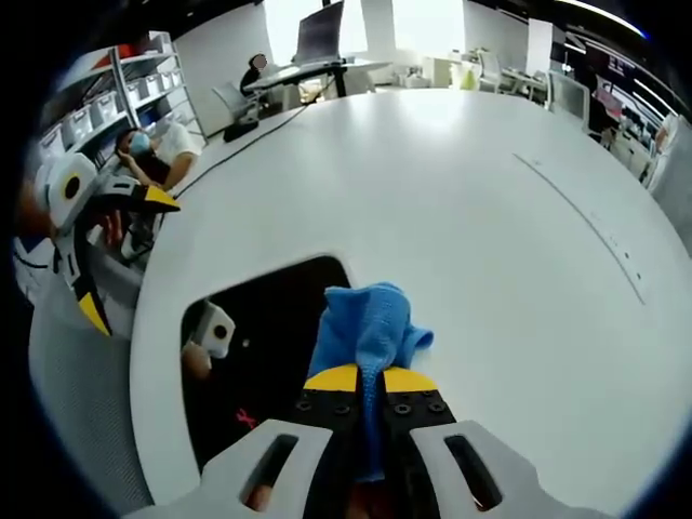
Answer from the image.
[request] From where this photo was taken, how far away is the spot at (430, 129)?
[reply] around 32.7 centimeters
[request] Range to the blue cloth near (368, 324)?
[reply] around 11.8 centimeters
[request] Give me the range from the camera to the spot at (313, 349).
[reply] around 13.9 centimeters
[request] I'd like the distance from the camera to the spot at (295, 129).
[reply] around 39.3 centimeters
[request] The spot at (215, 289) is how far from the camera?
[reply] around 18.0 centimeters
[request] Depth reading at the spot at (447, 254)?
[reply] around 17.7 centimeters
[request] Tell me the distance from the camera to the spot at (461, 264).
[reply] around 17.0 centimeters
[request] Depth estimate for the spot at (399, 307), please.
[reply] around 12.3 centimeters
